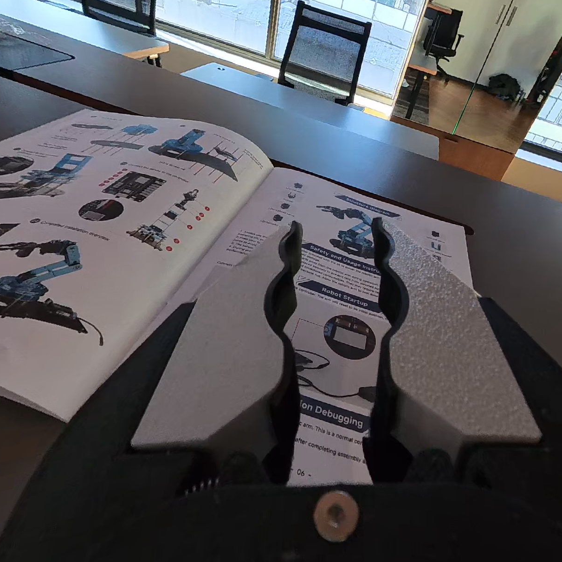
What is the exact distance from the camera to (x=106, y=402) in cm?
7.8

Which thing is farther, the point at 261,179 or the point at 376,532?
the point at 261,179

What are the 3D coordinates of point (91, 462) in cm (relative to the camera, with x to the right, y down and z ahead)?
(-2.9, 2.9, 6.9)

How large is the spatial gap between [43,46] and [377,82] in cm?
314.0

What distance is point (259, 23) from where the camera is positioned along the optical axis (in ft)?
10.279

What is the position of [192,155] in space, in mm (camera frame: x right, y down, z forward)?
(-72, -112, 337)

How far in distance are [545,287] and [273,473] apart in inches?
11.47

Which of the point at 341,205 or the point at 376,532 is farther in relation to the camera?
the point at 341,205

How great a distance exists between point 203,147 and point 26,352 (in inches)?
8.78

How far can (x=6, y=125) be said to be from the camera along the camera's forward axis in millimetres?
368

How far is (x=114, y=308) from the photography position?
0.733 feet

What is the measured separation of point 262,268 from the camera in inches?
4.25

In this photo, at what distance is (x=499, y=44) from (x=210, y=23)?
244.3cm

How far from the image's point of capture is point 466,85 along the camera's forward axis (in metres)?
2.266

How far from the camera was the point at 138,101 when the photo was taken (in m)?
0.453

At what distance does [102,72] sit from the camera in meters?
0.502

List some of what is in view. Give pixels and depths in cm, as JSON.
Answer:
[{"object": "open white illustrated booklet", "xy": [90, 244], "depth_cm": 24.6}]
